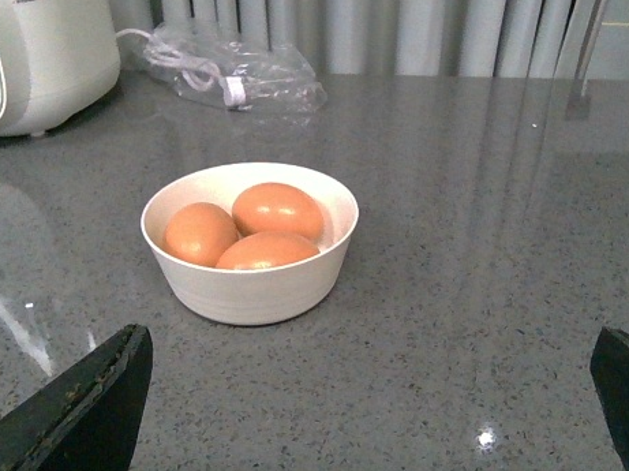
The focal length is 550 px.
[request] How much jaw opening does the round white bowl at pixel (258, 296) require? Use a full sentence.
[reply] The real width of the round white bowl at pixel (258, 296) is roughly 0.106 m.
